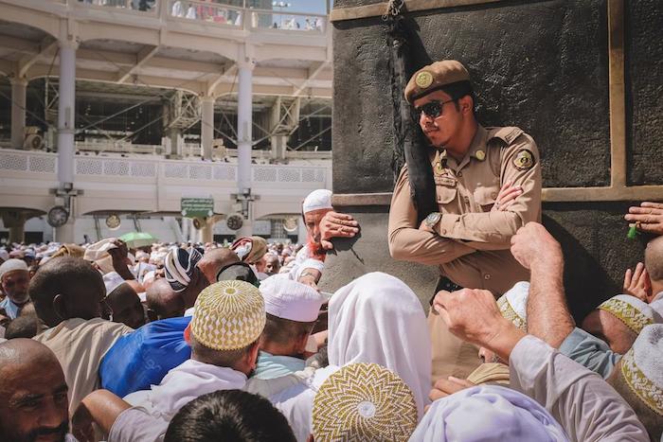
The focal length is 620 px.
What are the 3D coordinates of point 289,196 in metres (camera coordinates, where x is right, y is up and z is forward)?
(-1.69, 0.99, 25.03)

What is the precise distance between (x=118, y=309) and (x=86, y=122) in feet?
93.1

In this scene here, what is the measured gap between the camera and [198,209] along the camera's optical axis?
21594 mm

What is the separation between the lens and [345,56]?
350cm

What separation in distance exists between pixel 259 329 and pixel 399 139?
4.78 feet

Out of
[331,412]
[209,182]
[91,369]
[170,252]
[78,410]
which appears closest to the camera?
[331,412]

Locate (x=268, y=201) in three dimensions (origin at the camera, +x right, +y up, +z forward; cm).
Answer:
(-249, 79, 2467)

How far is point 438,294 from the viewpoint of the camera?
1.91m

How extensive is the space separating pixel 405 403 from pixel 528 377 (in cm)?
34

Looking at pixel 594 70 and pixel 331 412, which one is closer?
pixel 331 412

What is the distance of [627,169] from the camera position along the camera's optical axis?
2.85 m

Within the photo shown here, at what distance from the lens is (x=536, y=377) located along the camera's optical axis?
151 centimetres

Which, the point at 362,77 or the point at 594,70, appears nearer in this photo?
the point at 594,70

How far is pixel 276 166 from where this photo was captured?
25.2 metres

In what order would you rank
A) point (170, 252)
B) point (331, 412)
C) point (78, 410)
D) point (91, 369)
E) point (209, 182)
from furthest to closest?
1. point (209, 182)
2. point (170, 252)
3. point (91, 369)
4. point (78, 410)
5. point (331, 412)

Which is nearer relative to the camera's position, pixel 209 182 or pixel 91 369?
pixel 91 369

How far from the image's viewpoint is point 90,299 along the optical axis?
286 cm

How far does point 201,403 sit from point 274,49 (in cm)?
2336

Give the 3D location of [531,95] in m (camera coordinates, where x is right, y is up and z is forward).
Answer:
(0.97, 0.61, 3.01)

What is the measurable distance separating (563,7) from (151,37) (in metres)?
20.3

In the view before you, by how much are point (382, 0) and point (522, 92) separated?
96 cm

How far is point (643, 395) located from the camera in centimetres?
142

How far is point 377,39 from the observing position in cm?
341
